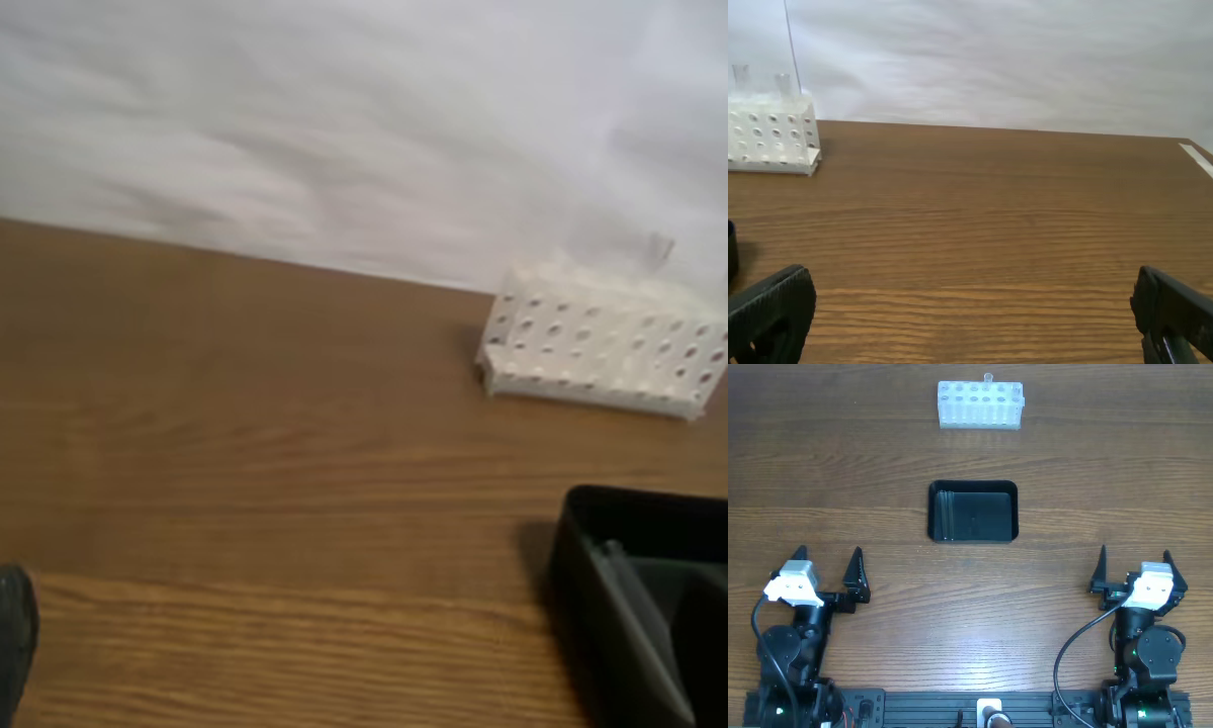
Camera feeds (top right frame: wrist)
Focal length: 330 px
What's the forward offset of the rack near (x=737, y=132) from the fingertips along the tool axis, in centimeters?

around 28.5 cm

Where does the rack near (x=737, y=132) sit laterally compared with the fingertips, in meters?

left by 0.310 m

